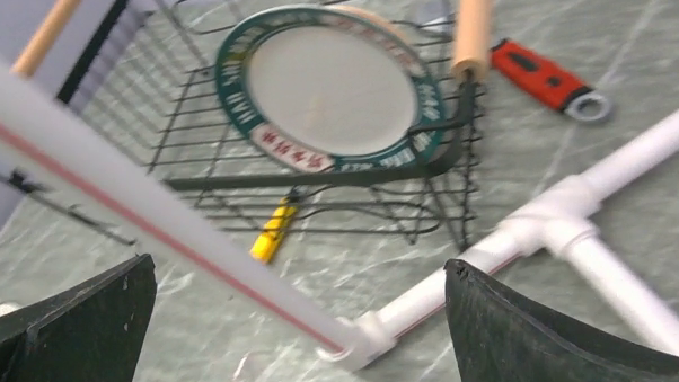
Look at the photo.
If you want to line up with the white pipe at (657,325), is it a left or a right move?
My answer: right.

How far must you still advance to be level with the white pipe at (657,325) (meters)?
Roughly 0.057m.

